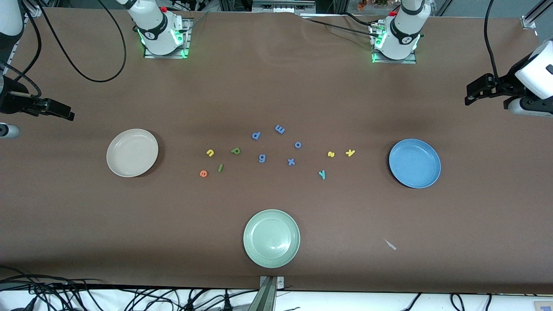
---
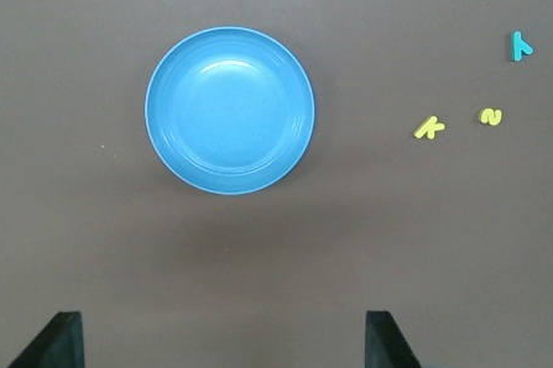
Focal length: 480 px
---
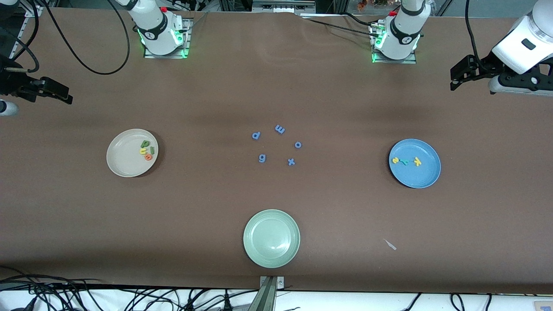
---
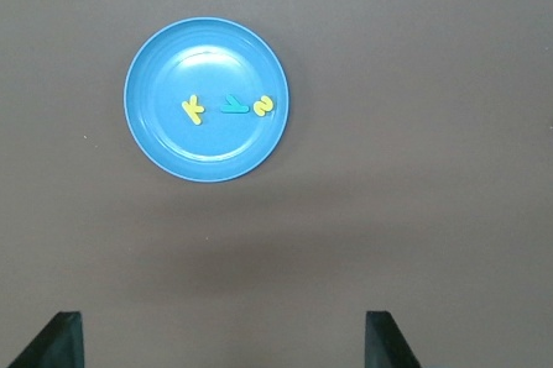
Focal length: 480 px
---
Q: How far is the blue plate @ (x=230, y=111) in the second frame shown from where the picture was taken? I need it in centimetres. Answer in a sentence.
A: The depth of the blue plate @ (x=230, y=111) in the second frame shown is 58 centimeters.
